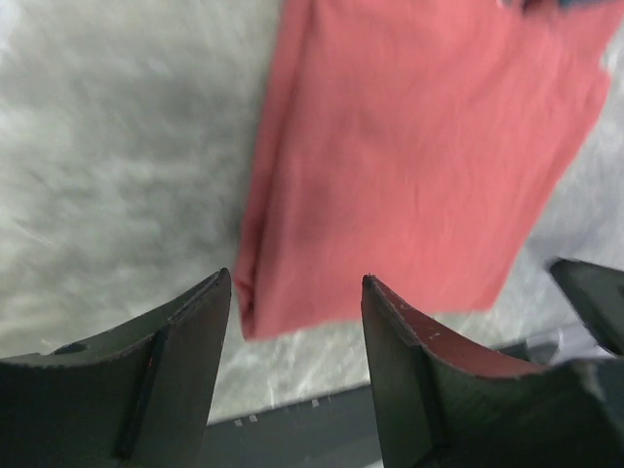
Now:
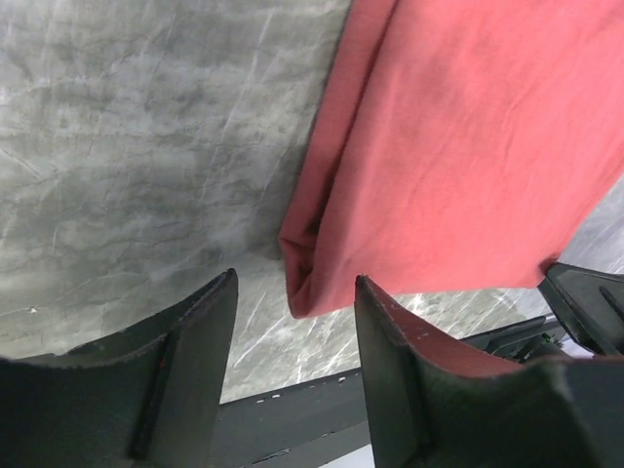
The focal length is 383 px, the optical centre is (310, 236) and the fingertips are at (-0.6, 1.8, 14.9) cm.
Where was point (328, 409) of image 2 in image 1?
[306, 432]
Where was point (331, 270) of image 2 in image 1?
[272, 302]
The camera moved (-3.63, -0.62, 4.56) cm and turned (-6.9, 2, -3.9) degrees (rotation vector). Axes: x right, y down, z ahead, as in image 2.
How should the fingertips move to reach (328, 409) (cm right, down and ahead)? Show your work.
Same point in image 1: (306, 432)
Lens distortion: small
Without the rotation = (306, 432) rotated by (6.9, -2, 3.9) degrees = (282, 376)
Parallax in x = 282 - 328 = -46 px
Pixels from centre = 282 - 310 = -28 px
Depth = (focal length * move right - pixels from centre * move ahead) / parallax = (383 * (-3.63) - (-28) * 4.56) / (-46) = (-1390.29 - (-127.68)) / (-46) = -1262.61 / (-46) = 27.4 cm
Right of the camera = (x - centre x) * depth / focal length = (328 - 310) * 27.4 / 383 = 1.3 cm
Down from the camera = (y - centre y) * depth / focal length = (409 - 236) * 27.4 / 383 = 12.4 cm
Offset = (right, down, depth) - fingertips = (1.3, 12.4, 27.4) - (-0.6, 1.8, 14.9) = (1.9, 10.6, 12.5) cm
Between the fingers? no
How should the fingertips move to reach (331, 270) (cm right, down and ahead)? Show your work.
Same point in image 1: (272, 302)
Lens distortion: small
Without the rotation = (272, 302) rotated by (6.9, -2, 3.9) degrees = (256, 252)
Parallax in x = 256 - 331 = -75 px
Pixels from centre = 256 - 310 = -54 px
Depth = (focal length * move right - pixels from centre * move ahead) / parallax = (383 * (-3.63) - (-54) * 4.56) / (-75) = (-1390.29 - (-246.24)) / (-75) = -1144.05 / (-75) = 15.3 cm
Right of the camera = (x - centre x) * depth / focal length = (331 - 310) * 15.3 / 383 = 0.8 cm
Down from the camera = (y - centre y) * depth / focal length = (270 - 236) * 15.3 / 383 = 1.4 cm
Offset = (right, down, depth) - fingertips = (0.8, 1.4, 15.3) - (-0.6, 1.8, 14.9) = (1.4, -0.4, 0.4) cm
Between the fingers? maybe
